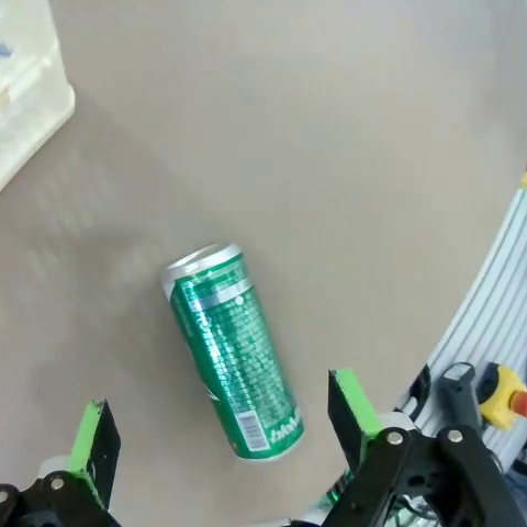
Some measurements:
Tell me the width of the green can at (209, 288) in the real world. Answer in centimeters. Answer in JSON. -> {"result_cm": 4.8}
How much does the green can at (209, 288) measure along its longest side, in centimeters? Answer in JSON. -> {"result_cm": 15.0}
